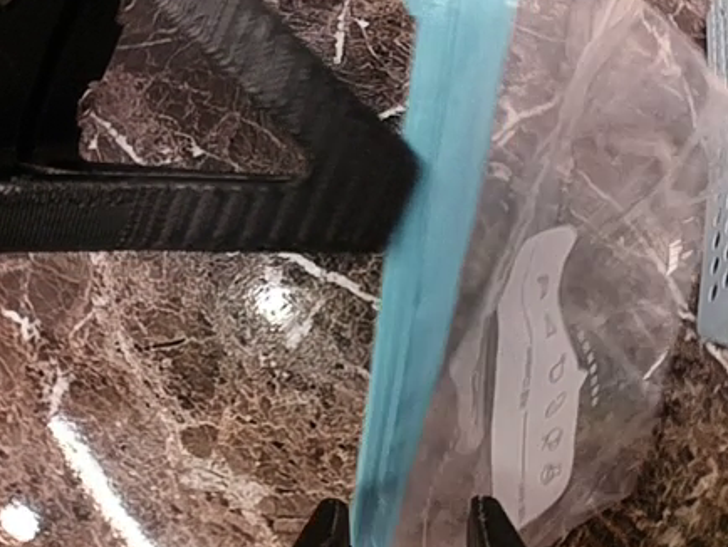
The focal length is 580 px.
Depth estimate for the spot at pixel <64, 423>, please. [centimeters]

Roughly 24.5 cm from the viewpoint.

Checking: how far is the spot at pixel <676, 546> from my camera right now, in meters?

0.208 m from the camera.

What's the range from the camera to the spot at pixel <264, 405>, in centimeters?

It's roughly 24.8 cm from the lens.

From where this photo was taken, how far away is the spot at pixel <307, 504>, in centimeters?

Roughly 22.8 cm.

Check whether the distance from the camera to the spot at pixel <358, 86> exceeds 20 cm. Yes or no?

yes

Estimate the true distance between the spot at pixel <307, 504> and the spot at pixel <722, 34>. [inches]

14.1 in

